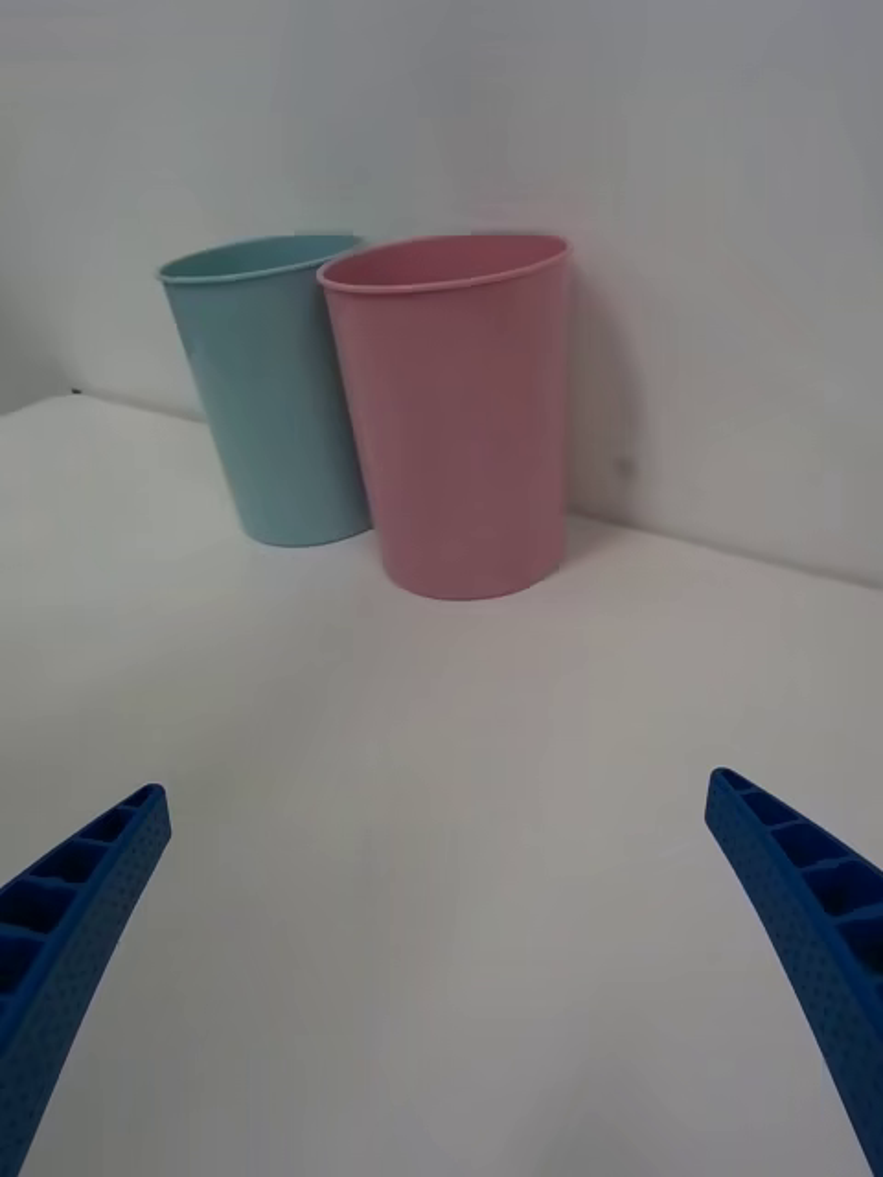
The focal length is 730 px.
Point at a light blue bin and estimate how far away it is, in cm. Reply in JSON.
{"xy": [258, 344], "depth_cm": 51.6}
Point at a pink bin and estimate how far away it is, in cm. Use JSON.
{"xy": [455, 381], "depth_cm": 43.4}
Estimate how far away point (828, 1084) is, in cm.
25.9
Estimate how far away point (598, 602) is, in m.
0.510
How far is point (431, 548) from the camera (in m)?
0.511
